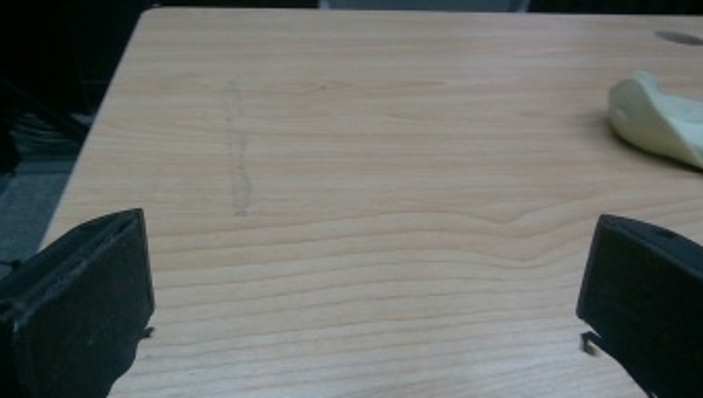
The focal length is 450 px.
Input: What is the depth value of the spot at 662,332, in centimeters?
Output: 7.5 cm
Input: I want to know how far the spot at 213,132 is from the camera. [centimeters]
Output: 25.9 cm
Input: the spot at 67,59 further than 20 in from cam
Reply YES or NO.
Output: YES
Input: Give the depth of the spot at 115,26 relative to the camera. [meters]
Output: 1.222 m
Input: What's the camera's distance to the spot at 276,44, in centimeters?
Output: 38.9 cm
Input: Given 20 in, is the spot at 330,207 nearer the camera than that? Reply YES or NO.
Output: YES
